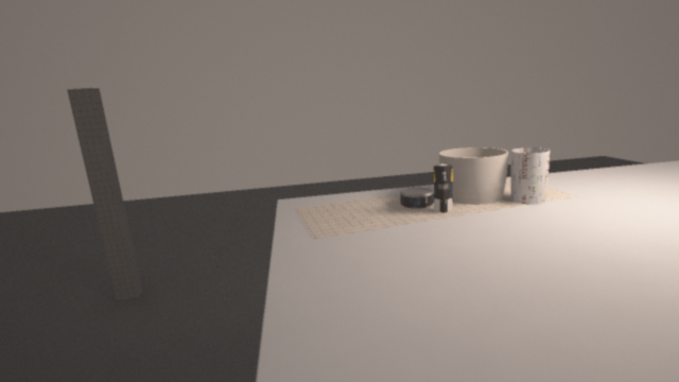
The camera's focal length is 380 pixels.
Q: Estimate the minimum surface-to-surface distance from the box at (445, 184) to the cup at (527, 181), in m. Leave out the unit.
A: 0.163
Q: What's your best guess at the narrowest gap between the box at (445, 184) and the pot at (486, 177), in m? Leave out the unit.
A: 0.047
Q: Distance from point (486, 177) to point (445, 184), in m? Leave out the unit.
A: 0.117
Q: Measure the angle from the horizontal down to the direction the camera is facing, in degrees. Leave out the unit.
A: 14
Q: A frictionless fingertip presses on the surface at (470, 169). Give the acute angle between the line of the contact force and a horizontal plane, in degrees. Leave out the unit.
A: 1
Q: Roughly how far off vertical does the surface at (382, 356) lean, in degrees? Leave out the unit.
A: 90
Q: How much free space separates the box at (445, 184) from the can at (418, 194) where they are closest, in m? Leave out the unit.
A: 0.027
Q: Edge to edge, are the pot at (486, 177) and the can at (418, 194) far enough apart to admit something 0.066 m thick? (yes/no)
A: No.
